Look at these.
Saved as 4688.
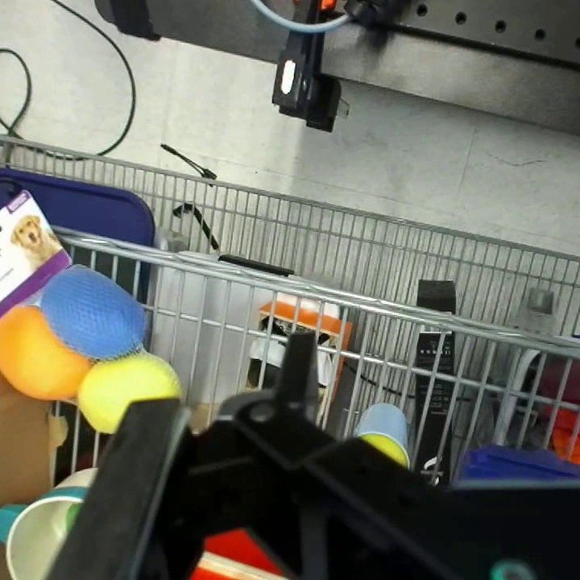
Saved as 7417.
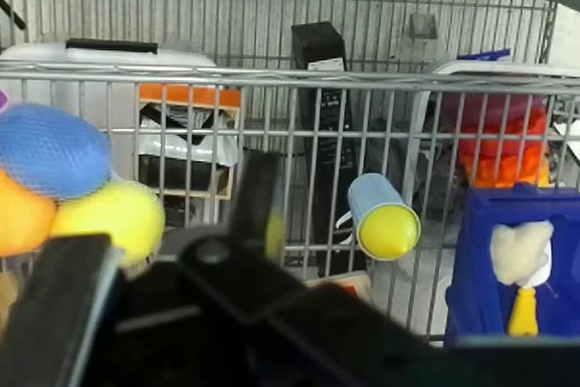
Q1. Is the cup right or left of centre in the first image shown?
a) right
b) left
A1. b

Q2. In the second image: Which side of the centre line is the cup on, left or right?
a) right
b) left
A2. a

